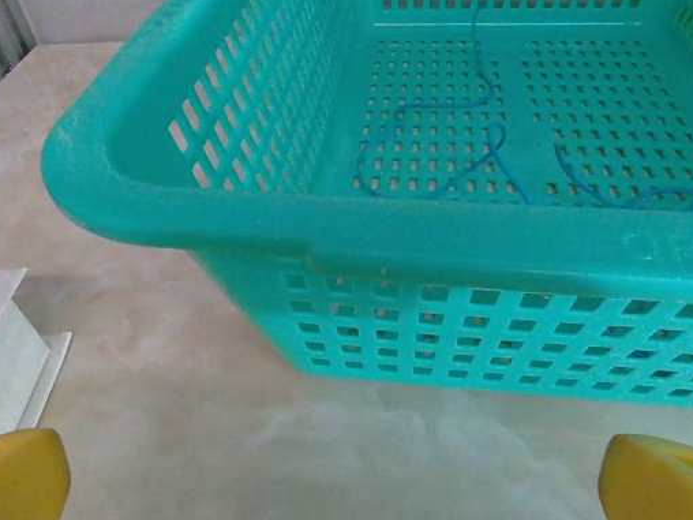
1. So how far away from us is the spot at pixel <389, 116> in this picture?
Its depth is about 29.4 cm.
2. How far from the camera would you say the spot at pixel <584, 441> is?
Roughly 16.8 cm.
3. In terms of depth, which comes first from the camera: the spot at pixel <60, 105> or the spot at pixel <148, 49>?
I'd say the spot at pixel <148, 49>.
4. What distance is the spot at pixel <453, 391> from the camera at?
Somewhere near 18.3 cm.
5. Which sits closer to the camera, the spot at pixel <277, 280> or the spot at pixel <386, 93>, in this frame?
Should be the spot at pixel <277, 280>.
